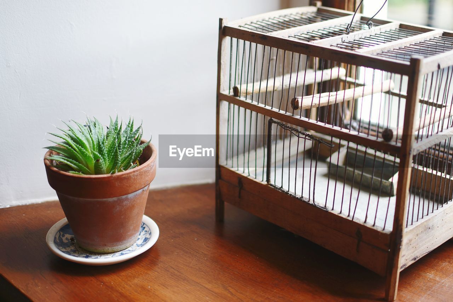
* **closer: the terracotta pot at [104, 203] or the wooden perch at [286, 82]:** terracotta pot
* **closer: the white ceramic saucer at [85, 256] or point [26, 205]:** white ceramic saucer at [85, 256]
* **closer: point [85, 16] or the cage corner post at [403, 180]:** cage corner post at [403, 180]
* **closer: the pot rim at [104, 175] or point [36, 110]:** pot rim at [104, 175]
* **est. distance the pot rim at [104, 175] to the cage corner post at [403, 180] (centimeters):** 32.9
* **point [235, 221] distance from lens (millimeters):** 1055
